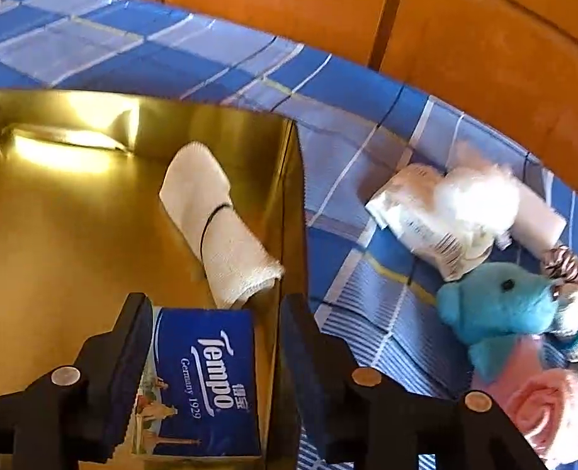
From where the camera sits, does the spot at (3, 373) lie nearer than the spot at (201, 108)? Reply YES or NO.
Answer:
YES
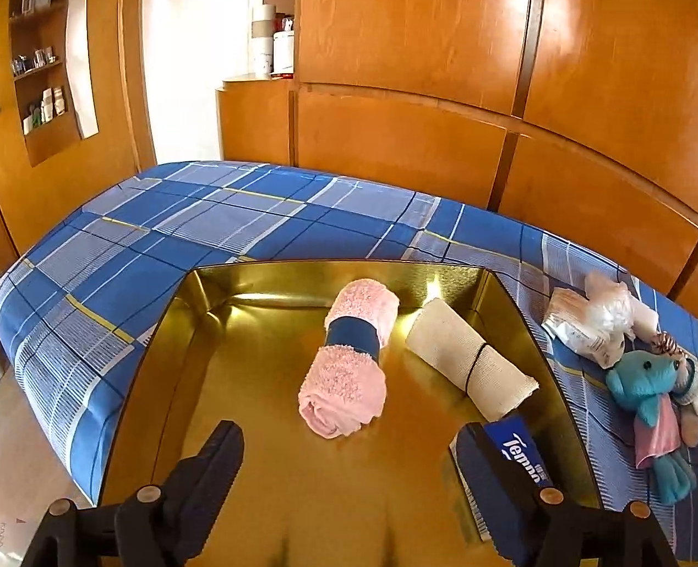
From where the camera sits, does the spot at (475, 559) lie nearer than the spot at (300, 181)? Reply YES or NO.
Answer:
YES
